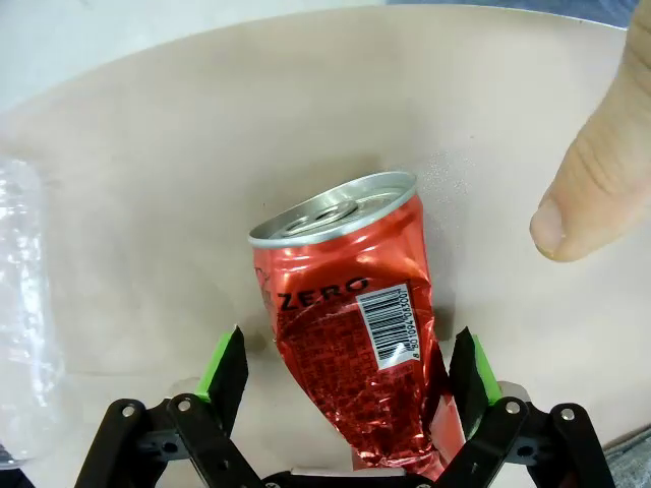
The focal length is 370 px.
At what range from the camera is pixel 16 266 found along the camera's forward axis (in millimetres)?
137

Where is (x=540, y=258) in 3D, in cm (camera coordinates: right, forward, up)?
(8.8, 13.8, -0.4)

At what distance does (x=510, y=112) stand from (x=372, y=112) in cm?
5.2

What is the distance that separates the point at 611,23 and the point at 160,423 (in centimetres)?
22.6

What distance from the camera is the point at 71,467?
7.50 inches

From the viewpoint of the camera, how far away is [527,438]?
0.275 ft

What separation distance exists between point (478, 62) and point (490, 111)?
0.018 m

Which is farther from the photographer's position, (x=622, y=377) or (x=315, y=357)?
(x=622, y=377)

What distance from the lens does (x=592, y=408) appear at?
171mm

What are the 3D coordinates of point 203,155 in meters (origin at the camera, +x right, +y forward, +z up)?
(-0.045, 0.124, 0.033)

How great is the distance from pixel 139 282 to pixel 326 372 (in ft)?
0.296

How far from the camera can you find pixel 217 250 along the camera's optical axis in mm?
136

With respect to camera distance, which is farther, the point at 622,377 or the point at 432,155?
the point at 622,377

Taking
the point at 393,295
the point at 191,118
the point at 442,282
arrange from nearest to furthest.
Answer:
the point at 393,295, the point at 191,118, the point at 442,282

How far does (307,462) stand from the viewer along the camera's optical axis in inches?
6.90

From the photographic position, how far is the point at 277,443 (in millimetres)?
170

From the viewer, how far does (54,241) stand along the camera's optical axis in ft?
0.437

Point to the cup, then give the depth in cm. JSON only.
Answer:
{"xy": [23, 324], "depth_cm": 14.9}

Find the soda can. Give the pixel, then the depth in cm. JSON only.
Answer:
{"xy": [342, 306], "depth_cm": 9.4}
